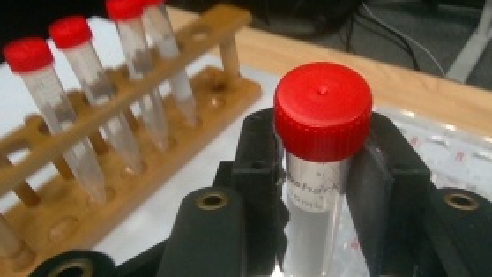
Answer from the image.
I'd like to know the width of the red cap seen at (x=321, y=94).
0.017 meters
